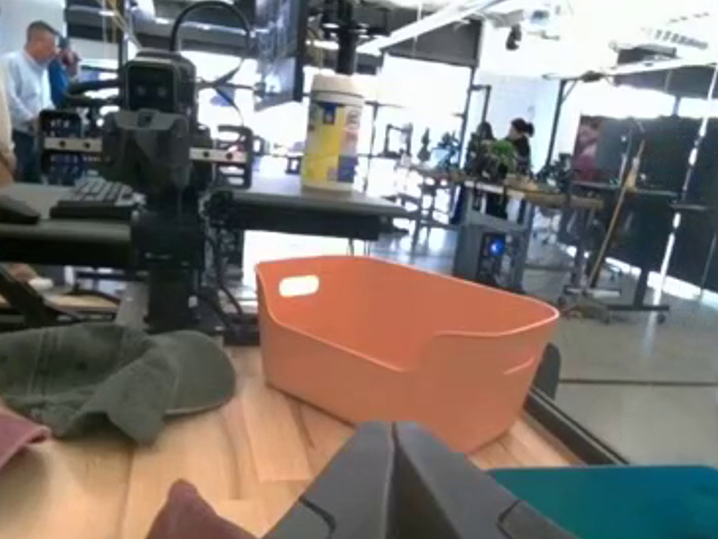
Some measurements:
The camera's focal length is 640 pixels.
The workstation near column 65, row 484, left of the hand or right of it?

left

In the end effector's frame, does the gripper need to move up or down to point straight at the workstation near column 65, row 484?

down

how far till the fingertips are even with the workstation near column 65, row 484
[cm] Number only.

28.1

